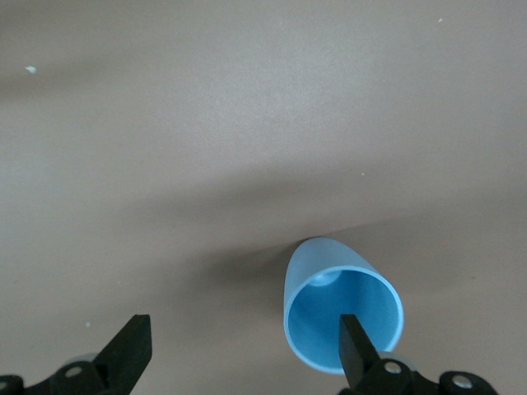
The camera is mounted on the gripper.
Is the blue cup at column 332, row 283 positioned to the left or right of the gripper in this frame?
right
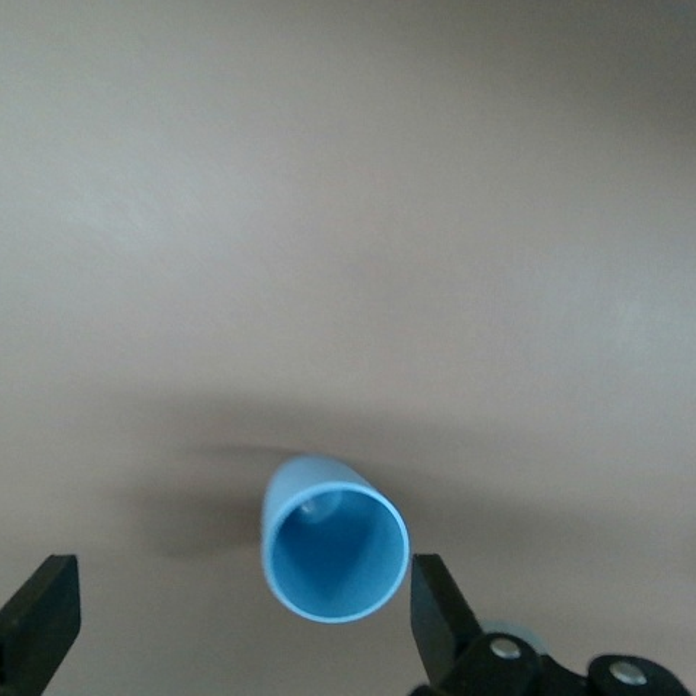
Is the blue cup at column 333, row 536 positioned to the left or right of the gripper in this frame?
right
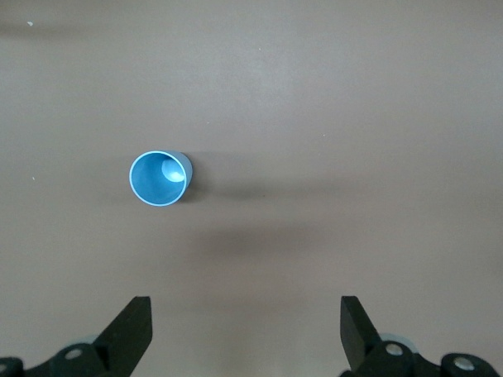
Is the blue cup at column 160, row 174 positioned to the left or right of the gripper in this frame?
left
